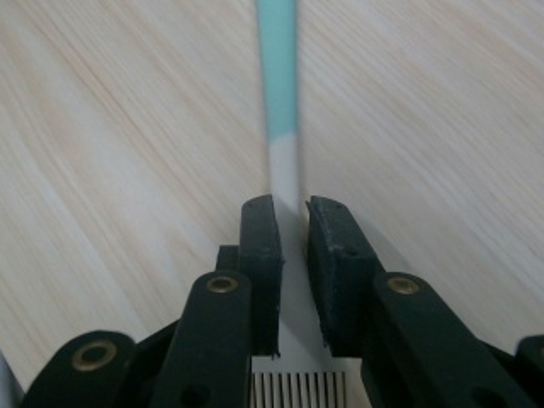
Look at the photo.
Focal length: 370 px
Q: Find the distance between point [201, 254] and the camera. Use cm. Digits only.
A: 11.5
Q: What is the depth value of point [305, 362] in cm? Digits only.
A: 8.6
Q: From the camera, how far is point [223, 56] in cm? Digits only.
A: 12.8
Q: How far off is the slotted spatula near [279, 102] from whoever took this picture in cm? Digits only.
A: 12.0
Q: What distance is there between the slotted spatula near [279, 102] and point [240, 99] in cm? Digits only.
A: 1.4
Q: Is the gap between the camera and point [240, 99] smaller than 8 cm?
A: no
